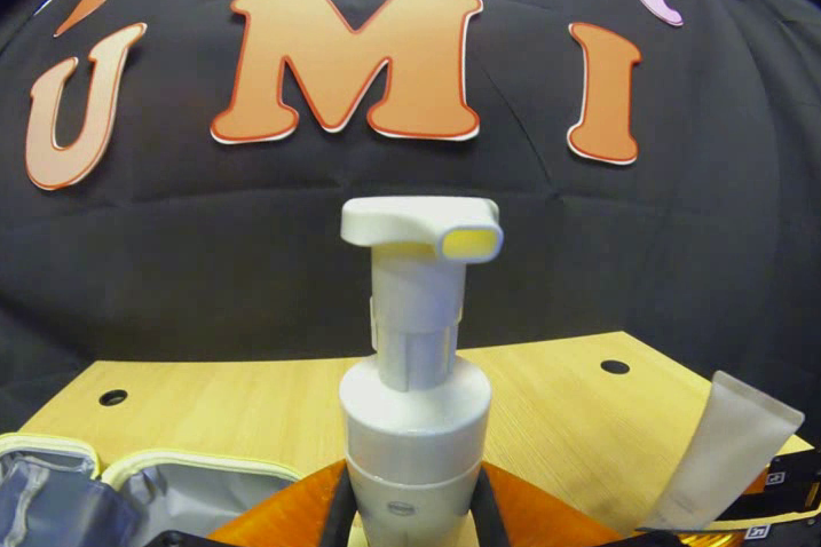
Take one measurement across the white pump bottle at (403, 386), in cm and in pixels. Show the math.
Real size ≈ 4.2 cm
Edge pixels: (340, 386), (490, 388)
Apparent size = √((490 - 340)² + (388 - 386)²) = 150 px
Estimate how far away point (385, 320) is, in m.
0.087
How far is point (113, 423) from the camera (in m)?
0.401
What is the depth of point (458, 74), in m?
0.451
